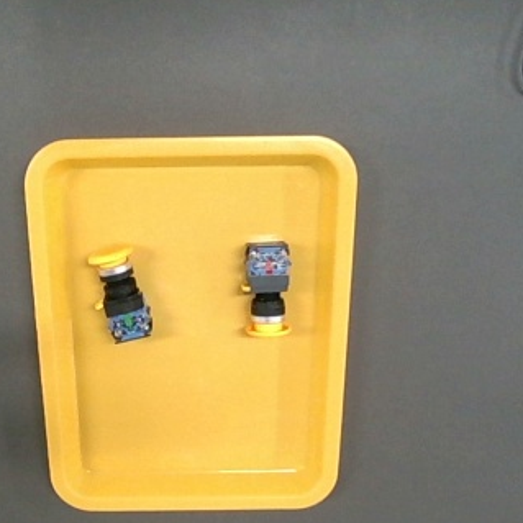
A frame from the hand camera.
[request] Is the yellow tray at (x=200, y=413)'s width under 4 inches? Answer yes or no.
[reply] No.
